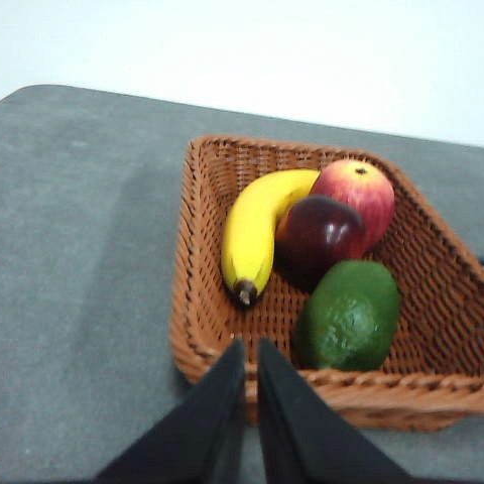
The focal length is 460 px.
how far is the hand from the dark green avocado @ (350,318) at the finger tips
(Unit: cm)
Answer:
I estimate 13 cm.
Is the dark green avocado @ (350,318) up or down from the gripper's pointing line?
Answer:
You'd move down.
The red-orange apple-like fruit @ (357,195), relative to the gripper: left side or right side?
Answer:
Easy: right.
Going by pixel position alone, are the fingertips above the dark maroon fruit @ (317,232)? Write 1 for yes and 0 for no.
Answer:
0.
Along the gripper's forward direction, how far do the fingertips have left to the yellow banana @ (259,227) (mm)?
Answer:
198 mm from the fingertips.
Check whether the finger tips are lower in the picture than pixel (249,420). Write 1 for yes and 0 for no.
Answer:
0.
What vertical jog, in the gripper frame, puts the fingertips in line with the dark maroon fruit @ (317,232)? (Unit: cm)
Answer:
Move 3 cm down.
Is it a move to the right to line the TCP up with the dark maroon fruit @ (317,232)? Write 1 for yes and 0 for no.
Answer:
1
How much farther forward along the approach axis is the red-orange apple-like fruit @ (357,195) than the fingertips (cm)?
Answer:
Around 23 cm to go.
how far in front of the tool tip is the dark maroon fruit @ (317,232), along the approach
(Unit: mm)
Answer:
Close to 185 mm.
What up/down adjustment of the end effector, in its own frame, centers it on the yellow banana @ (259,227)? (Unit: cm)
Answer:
It's 3 cm down in the gripper's frame.
